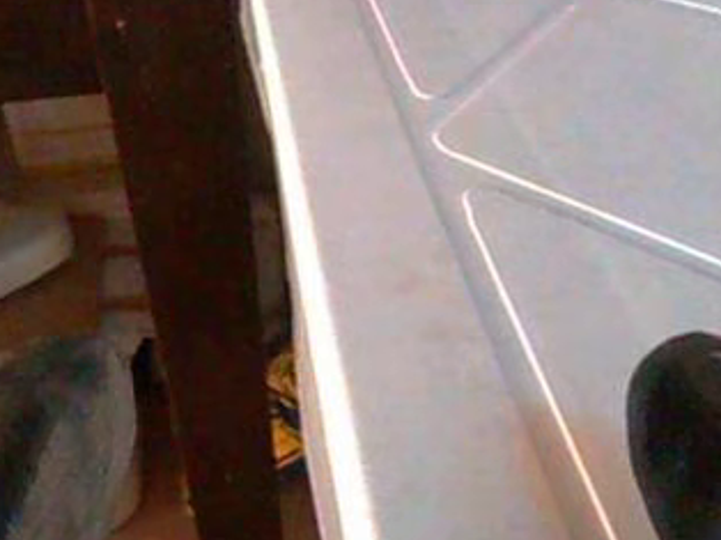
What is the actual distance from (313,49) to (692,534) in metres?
0.18

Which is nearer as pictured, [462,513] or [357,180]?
[462,513]

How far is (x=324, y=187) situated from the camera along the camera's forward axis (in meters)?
0.20

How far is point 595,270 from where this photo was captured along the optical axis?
17.1 cm

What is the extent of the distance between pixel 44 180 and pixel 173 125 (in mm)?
537

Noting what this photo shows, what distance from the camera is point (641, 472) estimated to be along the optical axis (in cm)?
9.9

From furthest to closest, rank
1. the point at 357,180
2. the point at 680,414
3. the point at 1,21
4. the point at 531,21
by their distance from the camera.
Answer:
the point at 1,21 > the point at 531,21 > the point at 357,180 > the point at 680,414

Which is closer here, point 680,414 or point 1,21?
point 680,414

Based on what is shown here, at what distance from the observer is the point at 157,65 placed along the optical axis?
397 millimetres

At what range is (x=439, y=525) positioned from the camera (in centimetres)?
12.7

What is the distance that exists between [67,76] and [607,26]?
238mm

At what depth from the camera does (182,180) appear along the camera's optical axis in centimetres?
44.0

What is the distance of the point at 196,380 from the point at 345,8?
1.026ft

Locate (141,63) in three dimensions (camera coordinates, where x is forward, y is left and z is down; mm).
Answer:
(395, 92, -86)

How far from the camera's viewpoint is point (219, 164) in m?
0.43

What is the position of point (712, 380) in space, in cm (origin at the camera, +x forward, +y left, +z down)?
(9.0, -3.4, 1.1)

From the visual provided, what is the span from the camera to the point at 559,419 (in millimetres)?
142

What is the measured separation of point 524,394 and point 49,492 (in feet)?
0.29

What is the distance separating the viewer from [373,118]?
0.22 meters

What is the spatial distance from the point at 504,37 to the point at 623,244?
0.298 feet

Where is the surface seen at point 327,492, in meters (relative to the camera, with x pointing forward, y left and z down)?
(0.156, 0.006, 0.038)

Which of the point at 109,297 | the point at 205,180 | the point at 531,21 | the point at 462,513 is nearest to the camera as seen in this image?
the point at 462,513

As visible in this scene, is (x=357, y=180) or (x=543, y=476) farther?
(x=357, y=180)
